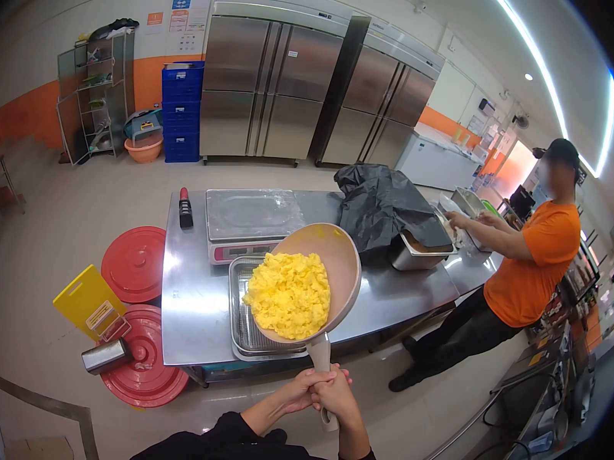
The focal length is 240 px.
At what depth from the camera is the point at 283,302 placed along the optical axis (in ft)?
1.900

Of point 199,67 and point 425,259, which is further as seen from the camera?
point 199,67

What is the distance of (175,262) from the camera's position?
668 mm

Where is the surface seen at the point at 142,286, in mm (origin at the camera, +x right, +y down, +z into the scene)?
(-840, 289, 978)

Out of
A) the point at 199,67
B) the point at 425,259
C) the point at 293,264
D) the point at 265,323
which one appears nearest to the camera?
the point at 265,323

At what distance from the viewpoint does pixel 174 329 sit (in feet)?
1.741

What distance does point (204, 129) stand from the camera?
2.093 metres

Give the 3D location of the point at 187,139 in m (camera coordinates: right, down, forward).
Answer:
(-1.256, -0.995, 2.177)

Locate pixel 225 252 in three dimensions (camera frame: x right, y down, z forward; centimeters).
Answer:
(-24.2, 6.8, 67.7)

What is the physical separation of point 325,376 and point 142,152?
2.827 meters

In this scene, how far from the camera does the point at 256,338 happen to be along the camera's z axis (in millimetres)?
606

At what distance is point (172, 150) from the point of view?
221.7cm

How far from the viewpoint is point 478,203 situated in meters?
1.564

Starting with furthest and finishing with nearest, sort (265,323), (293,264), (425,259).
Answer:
(425,259) → (293,264) → (265,323)

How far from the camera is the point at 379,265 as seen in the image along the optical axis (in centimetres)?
93.3

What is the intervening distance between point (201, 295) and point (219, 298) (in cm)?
5.3

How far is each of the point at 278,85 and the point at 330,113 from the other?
0.646 metres

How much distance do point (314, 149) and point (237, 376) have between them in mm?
2399

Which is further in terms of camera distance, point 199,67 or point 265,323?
point 199,67

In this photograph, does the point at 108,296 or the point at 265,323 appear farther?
the point at 108,296

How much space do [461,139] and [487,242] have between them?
4425 mm

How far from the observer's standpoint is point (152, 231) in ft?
4.046

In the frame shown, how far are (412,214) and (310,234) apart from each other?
602 millimetres
